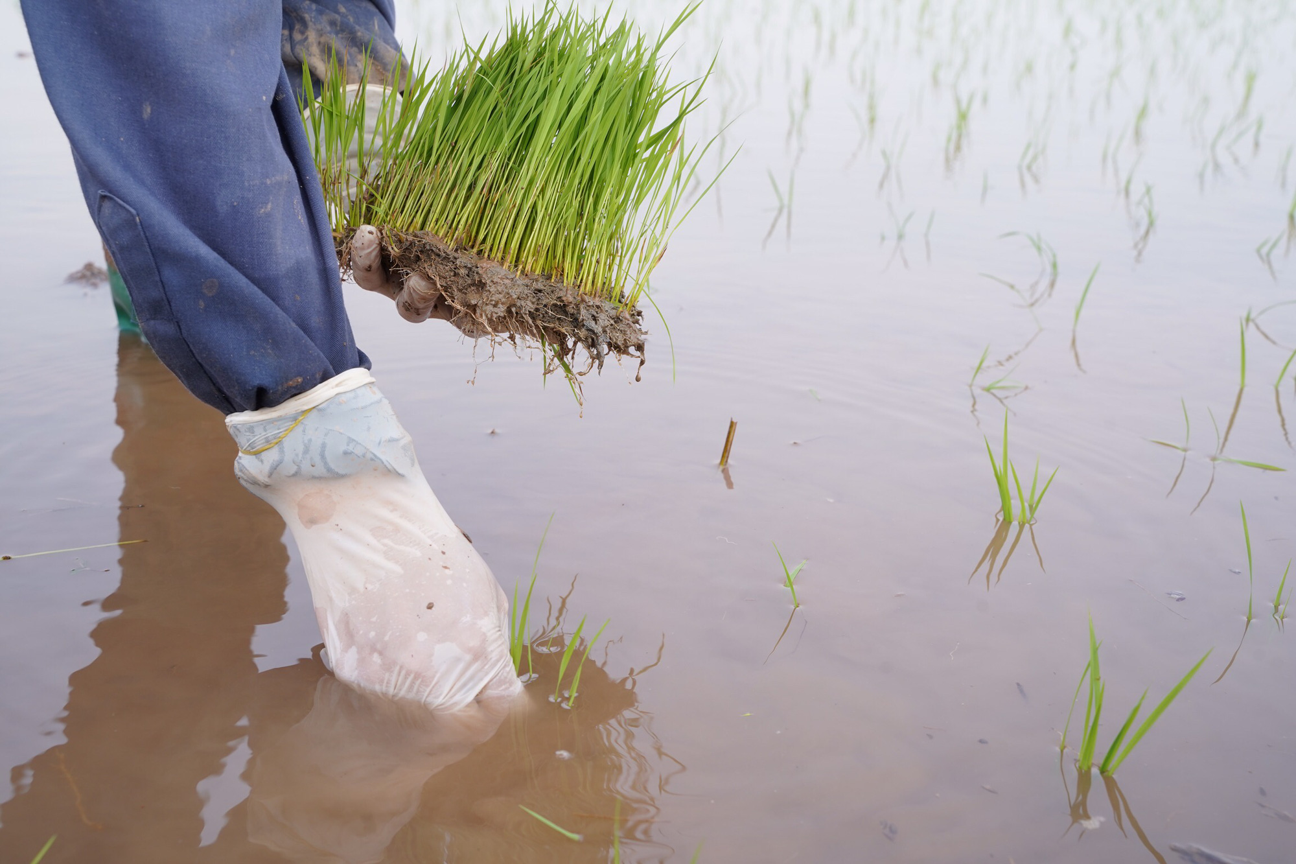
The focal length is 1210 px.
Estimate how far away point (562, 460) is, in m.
0.99
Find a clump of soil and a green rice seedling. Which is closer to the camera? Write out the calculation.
Clump of soil: at (513, 301), depth: about 78.8 cm
Green rice seedling: at (523, 614), depth: about 70.8 cm
Comparison: 70.8 < 78.8
Answer: green rice seedling
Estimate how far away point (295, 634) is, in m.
0.77
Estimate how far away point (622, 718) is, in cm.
71.5
